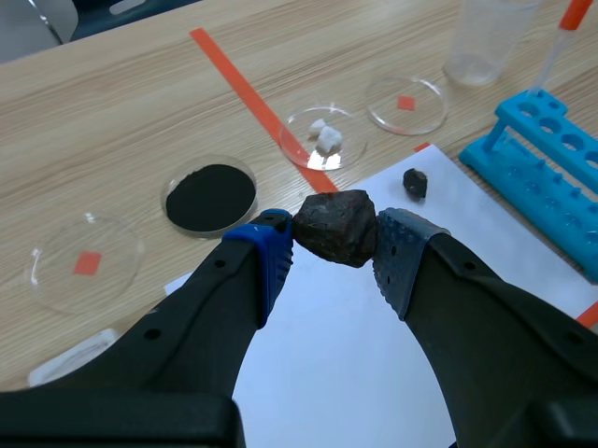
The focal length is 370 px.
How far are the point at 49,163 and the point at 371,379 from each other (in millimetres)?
368

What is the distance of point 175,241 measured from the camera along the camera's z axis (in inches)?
12.66

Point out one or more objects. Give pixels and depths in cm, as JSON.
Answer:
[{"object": "white streak plate", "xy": [355, 355], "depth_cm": 27.1}, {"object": "dark brown mineral", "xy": [336, 228], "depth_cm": 13.5}]

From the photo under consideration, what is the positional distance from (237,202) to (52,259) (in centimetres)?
16.5

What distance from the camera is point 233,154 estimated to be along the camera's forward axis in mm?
374

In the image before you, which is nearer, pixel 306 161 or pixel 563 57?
pixel 306 161

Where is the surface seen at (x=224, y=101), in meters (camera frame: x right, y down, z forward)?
(-0.088, -0.147, 0.416)

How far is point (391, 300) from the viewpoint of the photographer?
0.449 ft

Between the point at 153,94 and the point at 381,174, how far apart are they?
0.276 metres

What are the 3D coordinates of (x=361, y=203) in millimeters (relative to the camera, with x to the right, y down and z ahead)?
(22, -10, 140)

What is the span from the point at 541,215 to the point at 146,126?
0.399 meters

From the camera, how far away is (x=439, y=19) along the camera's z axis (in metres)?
0.505

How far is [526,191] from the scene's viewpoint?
0.332 meters

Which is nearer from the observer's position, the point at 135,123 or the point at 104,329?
the point at 104,329

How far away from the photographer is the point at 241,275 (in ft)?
0.346

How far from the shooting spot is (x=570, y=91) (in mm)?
425

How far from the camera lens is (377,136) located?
0.387 meters

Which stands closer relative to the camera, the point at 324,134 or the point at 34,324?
the point at 34,324
